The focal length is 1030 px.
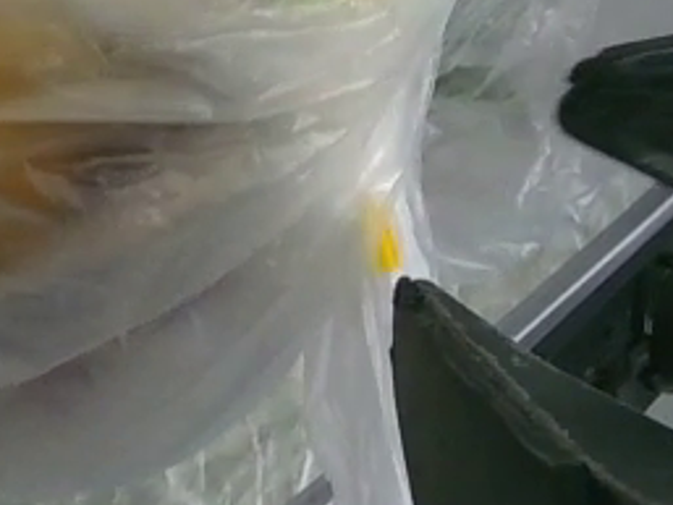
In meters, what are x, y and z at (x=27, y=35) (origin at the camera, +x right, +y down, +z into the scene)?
(-0.042, -0.029, 0.134)

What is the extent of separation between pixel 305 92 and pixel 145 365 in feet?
0.158

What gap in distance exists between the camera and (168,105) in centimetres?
13.5

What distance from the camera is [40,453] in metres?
0.158

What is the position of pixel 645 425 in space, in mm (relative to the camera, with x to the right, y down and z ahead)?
(29, 16, 103)

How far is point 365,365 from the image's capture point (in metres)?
0.163

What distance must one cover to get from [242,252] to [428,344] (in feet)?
0.103

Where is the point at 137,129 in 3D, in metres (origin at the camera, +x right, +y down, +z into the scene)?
(-0.028, -0.017, 0.140)

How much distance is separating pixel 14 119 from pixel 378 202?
2.11 inches

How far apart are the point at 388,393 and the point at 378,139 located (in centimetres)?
4.3

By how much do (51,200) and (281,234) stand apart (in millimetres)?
33

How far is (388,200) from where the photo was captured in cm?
15.3

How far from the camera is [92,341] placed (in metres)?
0.148

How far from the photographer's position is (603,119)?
5.23 inches

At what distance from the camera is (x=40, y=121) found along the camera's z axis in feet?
0.455

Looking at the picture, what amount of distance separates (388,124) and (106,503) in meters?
0.197

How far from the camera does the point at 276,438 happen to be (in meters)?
0.353

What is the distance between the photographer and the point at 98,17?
0.432 ft
